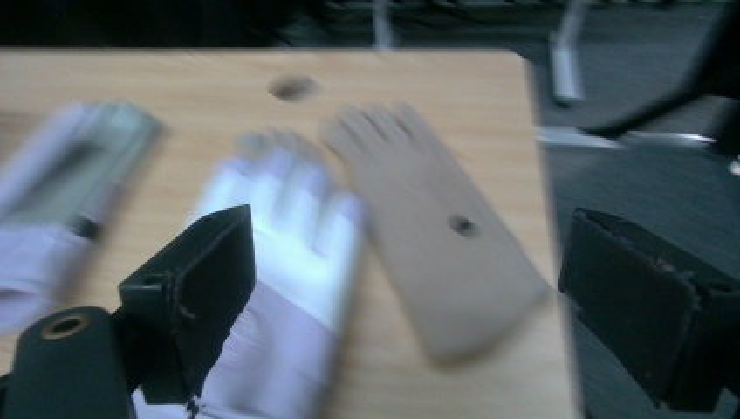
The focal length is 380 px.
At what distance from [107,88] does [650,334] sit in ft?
1.86

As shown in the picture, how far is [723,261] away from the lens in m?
0.96

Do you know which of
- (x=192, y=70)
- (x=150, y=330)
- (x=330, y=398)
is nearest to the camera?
(x=150, y=330)

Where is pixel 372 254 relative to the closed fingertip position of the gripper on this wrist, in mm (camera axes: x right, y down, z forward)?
(-7, 25, 151)

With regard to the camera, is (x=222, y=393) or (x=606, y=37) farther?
(x=606, y=37)

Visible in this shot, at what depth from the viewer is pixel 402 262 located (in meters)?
0.24

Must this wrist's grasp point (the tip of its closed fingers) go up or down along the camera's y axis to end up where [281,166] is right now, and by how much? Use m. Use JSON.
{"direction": "up", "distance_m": 0.036}

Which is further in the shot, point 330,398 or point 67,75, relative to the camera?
point 67,75

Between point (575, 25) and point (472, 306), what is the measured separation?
5.727 feet

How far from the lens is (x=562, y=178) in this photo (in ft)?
3.88

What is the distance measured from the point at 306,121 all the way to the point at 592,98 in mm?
1467

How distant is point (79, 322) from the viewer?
5.9 centimetres

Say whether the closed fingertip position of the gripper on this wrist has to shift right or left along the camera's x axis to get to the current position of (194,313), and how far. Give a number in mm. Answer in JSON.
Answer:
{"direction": "left", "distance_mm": 40}

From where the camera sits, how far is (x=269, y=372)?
0.18 meters

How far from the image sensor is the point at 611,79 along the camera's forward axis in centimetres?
153.9

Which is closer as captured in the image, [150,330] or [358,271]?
[150,330]

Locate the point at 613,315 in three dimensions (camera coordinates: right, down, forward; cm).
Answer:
(5.0, 2.2, 7.7)

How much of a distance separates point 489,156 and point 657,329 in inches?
10.43

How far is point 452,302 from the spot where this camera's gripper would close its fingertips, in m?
0.12

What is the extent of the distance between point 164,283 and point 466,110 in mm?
346

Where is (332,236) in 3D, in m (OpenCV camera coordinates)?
(-0.022, 0.017, 0.229)

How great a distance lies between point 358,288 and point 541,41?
6.065 feet

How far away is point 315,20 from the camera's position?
2012mm

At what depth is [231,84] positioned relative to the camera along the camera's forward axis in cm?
44.0

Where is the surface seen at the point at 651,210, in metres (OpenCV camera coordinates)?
(0.808, 0.004, 1.077)

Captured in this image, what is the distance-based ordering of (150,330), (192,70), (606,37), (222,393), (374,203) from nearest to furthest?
(150,330) → (222,393) → (374,203) → (192,70) → (606,37)

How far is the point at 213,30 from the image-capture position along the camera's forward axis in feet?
4.77
